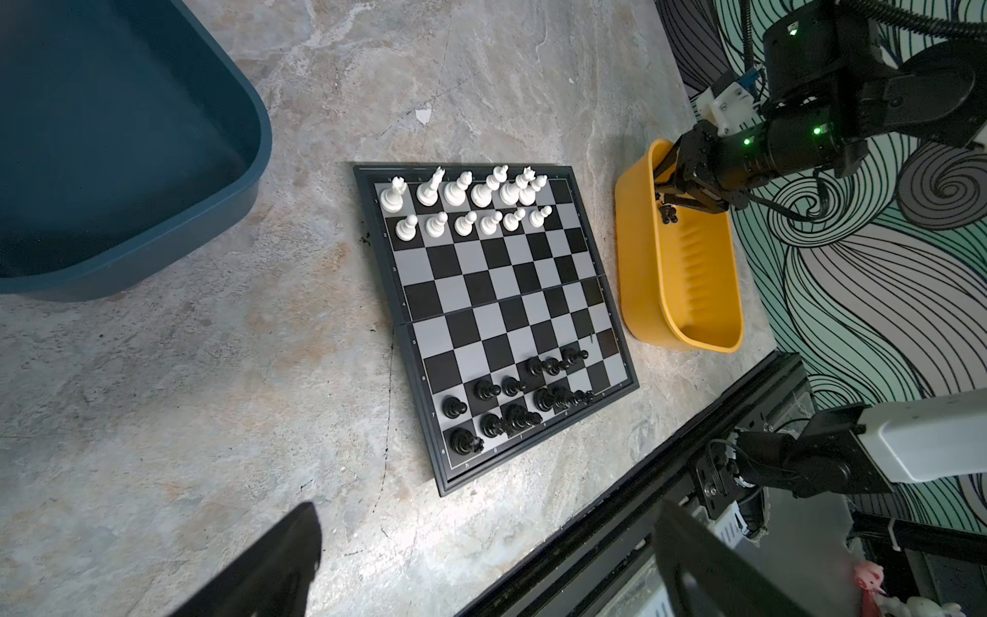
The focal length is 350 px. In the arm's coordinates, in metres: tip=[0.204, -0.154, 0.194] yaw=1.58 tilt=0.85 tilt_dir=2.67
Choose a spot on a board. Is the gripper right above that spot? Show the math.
Board: pixel (501, 298)
Spot straight below the gripper: (362, 455)
Error right in the picture ≈ 0.109 m
Error up in the picture ≈ 0.122 m
Picture right, in the arm's axes = (cos(yaw), sin(yaw)) = (cos(1.58), sin(1.58)) = (-0.009, 1.000)
Picture up, in the arm's axes = (-sin(yaw), cos(yaw)) = (-1.000, -0.009)
Move = error right × picture right + error up × picture up = 0.109 × (-0.009, 1.000) + 0.122 × (-1.000, -0.009) = (-0.123, 0.108) m
Target = tip + move = (0.204, -0.154) + (-0.123, 0.108) = (0.081, -0.046) m
Distance to move = √((-0.123)² + 0.108²) = 0.164 m
Lined up (within 0.02 m)? 0.164 ≥ 0.02, so no
